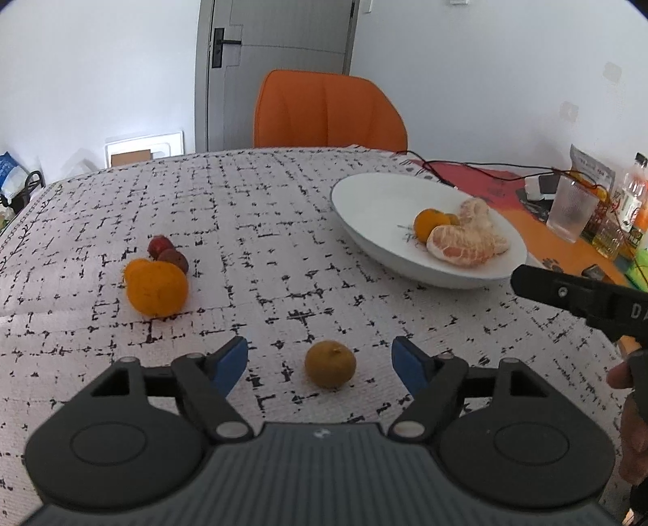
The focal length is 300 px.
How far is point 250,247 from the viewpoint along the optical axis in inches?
10.38

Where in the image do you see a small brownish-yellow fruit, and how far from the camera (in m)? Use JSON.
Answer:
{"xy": [330, 364], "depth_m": 0.151}

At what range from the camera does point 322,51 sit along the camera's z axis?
141.6 cm

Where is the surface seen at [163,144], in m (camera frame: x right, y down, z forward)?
(-0.875, -0.698, 1.401)

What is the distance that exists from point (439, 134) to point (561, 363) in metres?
1.095

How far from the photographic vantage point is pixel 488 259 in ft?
0.870

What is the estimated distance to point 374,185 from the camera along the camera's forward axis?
0.340m

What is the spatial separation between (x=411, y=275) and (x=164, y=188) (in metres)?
0.316

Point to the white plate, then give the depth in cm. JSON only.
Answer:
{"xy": [365, 202], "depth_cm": 31.9}

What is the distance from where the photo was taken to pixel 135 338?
0.554 feet

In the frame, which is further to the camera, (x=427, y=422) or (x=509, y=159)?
(x=509, y=159)

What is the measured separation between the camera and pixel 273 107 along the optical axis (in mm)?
654

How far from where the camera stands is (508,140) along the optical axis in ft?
2.509

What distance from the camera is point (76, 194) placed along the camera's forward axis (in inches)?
12.80

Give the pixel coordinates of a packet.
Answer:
(595, 171)

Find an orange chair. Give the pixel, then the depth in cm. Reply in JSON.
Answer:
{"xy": [328, 109], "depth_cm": 78.3}

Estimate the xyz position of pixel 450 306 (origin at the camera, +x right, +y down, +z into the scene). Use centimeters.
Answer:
(10.5, 2.9, 23.0)

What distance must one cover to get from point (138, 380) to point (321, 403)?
4.17 inches

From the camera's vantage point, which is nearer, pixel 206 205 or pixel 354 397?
pixel 354 397

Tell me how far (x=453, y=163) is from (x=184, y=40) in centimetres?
146.7

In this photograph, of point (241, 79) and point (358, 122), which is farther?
point (241, 79)
